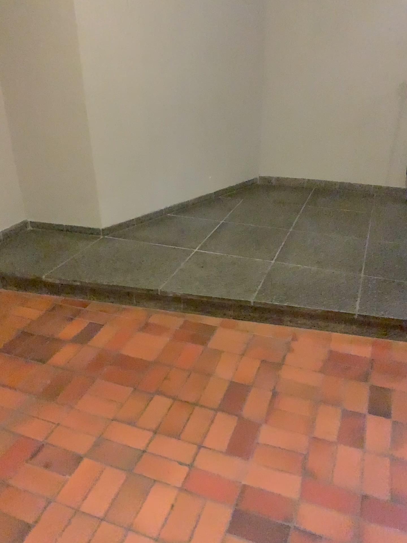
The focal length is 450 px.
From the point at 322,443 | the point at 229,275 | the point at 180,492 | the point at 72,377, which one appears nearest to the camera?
the point at 180,492

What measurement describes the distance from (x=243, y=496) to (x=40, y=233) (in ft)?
8.09

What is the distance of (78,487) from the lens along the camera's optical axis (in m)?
1.64

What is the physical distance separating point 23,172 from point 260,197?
203 cm

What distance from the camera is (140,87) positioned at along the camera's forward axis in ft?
10.5

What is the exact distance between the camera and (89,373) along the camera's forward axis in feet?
7.25

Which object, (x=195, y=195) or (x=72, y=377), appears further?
(x=195, y=195)

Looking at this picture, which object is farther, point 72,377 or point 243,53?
point 243,53

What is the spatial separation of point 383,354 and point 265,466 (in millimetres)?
956

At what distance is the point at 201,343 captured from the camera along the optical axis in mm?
2418

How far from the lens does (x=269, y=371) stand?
2.21 meters

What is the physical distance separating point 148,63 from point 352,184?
2.21 meters

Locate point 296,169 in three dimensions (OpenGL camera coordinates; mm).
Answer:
(917, 933, -4387)

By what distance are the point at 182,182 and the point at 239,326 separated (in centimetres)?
168

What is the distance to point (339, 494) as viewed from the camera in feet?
5.28

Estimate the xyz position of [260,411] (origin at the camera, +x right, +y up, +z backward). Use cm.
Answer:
(25, -64, -197)

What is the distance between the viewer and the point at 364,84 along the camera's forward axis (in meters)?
3.84

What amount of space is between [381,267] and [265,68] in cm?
223

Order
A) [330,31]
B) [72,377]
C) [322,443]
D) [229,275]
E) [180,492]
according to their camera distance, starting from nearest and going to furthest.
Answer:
1. [180,492]
2. [322,443]
3. [72,377]
4. [229,275]
5. [330,31]

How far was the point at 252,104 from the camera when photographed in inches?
162

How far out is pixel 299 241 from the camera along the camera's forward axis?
10.6 ft

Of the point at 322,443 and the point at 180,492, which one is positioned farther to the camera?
the point at 322,443

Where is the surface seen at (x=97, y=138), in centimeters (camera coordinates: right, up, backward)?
(-72, 88, -309)
